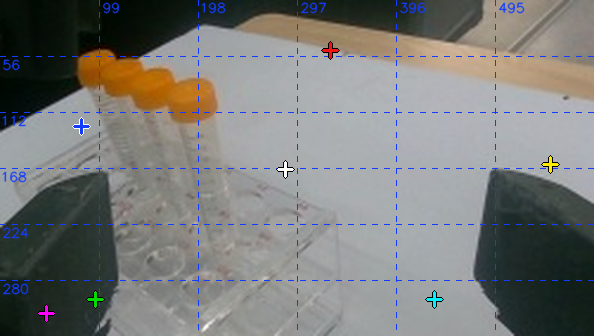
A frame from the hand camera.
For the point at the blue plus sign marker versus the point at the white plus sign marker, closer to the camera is the point at the white plus sign marker.
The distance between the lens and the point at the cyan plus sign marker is 27cm.
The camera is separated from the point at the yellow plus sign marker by 35cm.
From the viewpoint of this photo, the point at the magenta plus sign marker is 7cm away.
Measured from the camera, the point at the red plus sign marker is 53cm away.
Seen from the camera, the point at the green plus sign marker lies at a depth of 8cm.
